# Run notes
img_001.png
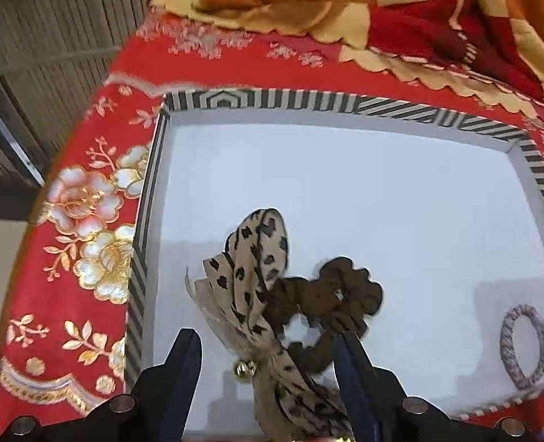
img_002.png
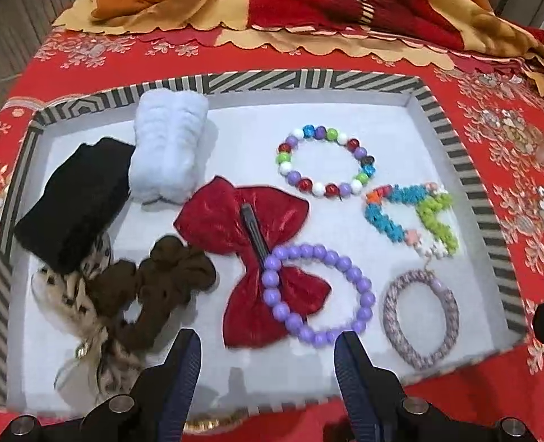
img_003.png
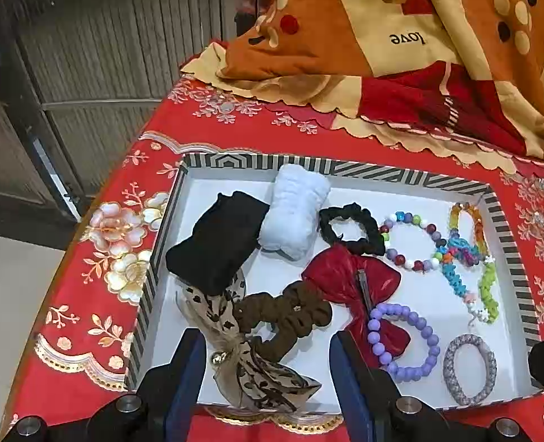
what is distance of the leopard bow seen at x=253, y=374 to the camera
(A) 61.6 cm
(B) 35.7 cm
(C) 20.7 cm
(C)
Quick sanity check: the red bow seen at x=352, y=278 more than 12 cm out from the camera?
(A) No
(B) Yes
(B)
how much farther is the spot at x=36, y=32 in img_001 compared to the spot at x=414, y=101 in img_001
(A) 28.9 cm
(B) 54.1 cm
(A)
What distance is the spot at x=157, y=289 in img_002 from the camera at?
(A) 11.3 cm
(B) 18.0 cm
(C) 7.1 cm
(B)
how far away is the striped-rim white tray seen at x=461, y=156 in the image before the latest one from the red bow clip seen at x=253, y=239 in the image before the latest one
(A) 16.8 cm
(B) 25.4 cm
(A)
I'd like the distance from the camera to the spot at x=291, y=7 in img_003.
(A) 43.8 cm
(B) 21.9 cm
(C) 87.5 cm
(A)
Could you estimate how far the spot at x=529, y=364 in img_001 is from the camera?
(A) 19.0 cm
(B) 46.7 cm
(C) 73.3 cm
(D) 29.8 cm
(A)
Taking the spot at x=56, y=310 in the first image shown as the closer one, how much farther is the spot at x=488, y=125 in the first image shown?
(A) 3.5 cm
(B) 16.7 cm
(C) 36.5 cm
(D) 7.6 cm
(D)
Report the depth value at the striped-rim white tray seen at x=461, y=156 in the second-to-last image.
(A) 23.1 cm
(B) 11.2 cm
(A)
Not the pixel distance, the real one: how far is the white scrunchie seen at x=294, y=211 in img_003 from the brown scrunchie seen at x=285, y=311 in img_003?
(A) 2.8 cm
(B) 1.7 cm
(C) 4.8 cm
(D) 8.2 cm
(D)
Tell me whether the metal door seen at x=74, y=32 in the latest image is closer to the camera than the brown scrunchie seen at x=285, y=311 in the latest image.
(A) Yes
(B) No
(B)
